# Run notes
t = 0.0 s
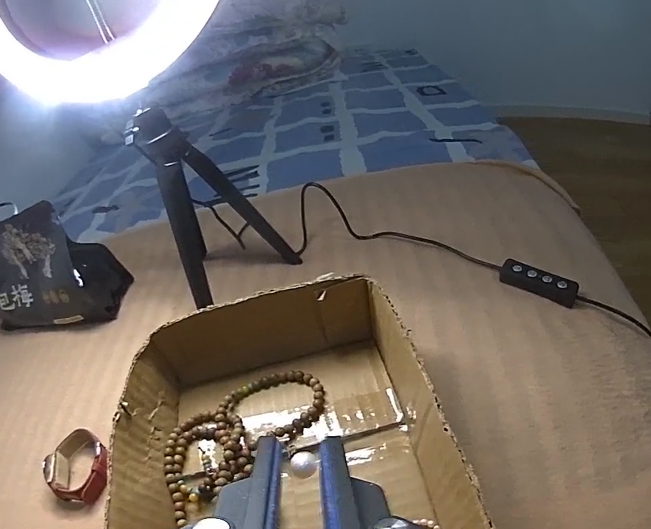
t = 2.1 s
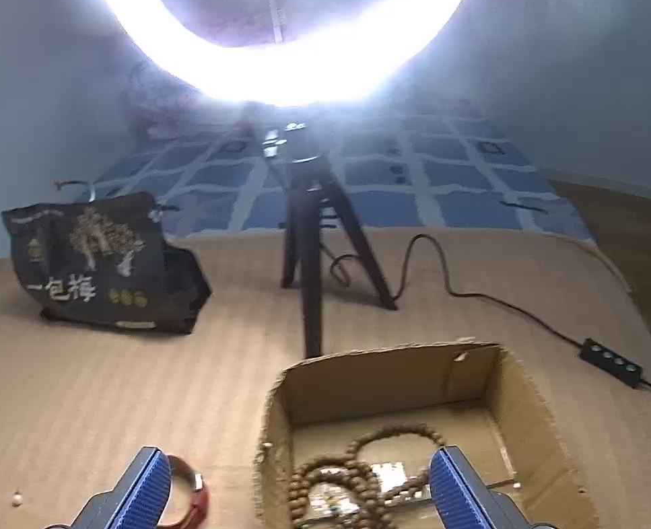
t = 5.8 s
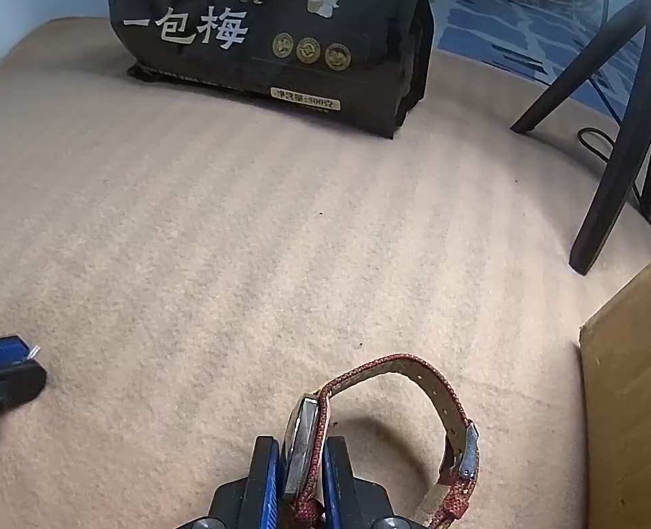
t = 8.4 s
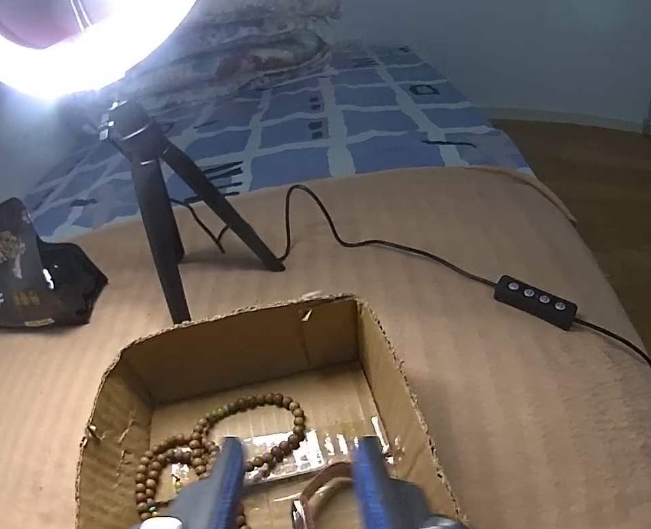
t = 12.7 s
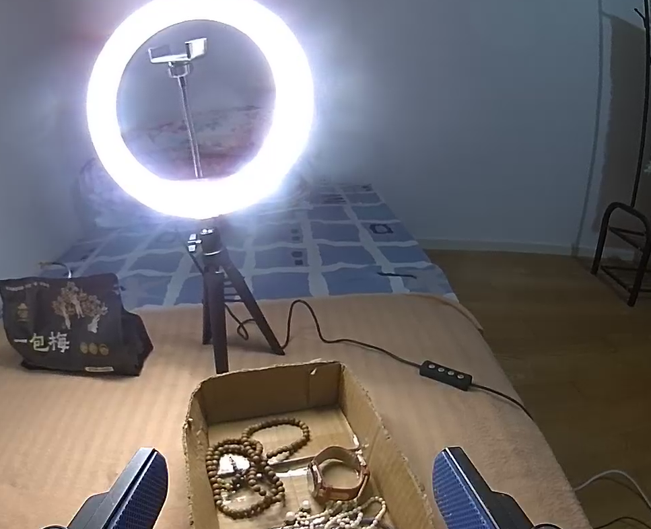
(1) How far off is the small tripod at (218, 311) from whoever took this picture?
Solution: Around 48.8 cm
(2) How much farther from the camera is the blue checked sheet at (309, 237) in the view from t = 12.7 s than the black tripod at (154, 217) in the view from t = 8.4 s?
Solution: 76.7 cm
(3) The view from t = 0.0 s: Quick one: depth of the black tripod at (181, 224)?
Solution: Around 32.7 cm
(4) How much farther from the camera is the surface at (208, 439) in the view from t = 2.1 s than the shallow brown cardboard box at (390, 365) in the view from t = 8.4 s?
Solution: 7.5 cm
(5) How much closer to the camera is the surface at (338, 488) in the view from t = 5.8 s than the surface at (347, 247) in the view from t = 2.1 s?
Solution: 41.4 cm
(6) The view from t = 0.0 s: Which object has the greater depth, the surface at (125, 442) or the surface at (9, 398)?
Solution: The surface at (9, 398)
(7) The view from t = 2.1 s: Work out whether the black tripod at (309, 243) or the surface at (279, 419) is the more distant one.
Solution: The black tripod at (309, 243)
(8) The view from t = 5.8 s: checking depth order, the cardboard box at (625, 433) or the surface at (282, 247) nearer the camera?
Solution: The cardboard box at (625, 433)
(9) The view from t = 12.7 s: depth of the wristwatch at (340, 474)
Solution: Around 36.6 cm
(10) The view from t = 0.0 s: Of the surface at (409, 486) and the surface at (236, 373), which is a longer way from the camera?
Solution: The surface at (236, 373)
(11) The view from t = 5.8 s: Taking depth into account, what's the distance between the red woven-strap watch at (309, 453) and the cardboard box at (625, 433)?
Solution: Around 10.6 cm
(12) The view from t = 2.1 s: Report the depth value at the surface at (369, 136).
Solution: Around 93.7 cm
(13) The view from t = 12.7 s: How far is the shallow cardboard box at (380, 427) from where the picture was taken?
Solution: Around 35.8 cm
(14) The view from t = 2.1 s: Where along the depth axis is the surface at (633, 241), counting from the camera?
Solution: Around 116.5 cm
